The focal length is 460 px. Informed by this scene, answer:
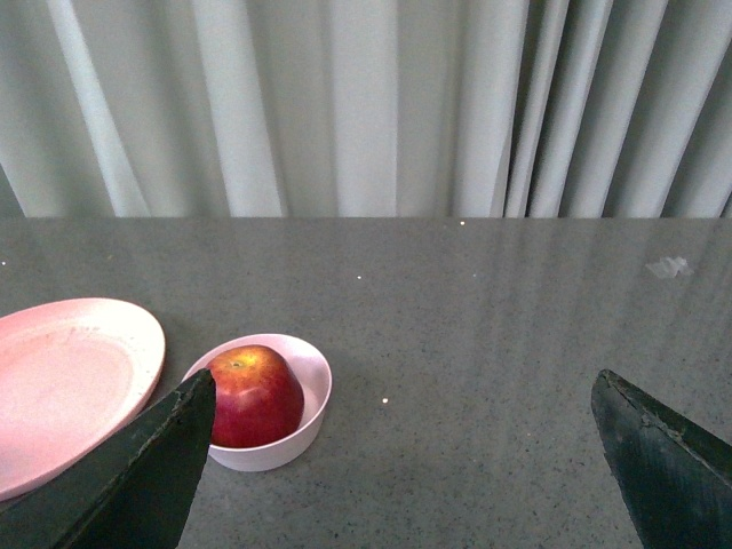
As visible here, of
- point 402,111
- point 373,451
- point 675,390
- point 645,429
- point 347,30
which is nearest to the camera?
point 645,429

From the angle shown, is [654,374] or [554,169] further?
[554,169]

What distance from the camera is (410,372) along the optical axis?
434mm

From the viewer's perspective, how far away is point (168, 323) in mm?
504

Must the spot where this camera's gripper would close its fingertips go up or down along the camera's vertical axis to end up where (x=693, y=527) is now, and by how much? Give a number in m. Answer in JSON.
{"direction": "down", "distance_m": 0.018}

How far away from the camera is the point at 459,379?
1.396 ft

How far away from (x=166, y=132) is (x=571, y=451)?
2.172 ft

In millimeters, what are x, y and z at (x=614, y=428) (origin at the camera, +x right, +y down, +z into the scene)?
(51, 30, 92)

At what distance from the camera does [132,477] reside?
6.9 centimetres

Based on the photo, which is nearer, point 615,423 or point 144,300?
point 615,423

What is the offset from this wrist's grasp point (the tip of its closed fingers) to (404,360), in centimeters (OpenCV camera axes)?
(2.9, 5.7, 34.6)

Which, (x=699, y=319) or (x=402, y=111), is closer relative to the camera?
(x=699, y=319)

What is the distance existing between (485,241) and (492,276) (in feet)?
0.315

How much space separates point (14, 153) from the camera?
678 millimetres

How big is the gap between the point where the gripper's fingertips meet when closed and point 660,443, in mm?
49

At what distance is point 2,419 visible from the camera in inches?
15.18

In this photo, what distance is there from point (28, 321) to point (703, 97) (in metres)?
0.853

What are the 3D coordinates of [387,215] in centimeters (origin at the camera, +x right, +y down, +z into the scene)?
(3.3, -10.2, 72.0)

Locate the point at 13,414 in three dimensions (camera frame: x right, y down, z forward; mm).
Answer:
(-305, 116, 389)

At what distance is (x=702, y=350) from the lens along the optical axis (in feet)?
1.503

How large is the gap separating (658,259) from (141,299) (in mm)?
671

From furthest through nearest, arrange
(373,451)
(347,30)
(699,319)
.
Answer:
(347,30) > (699,319) > (373,451)

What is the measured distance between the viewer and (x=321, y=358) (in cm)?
39.6

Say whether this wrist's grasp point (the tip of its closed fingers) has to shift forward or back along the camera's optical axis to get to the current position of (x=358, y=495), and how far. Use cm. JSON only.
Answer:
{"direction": "forward", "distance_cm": 23.0}

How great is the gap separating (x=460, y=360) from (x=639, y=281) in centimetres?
28.6

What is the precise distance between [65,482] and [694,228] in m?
0.835

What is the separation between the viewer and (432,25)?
580mm
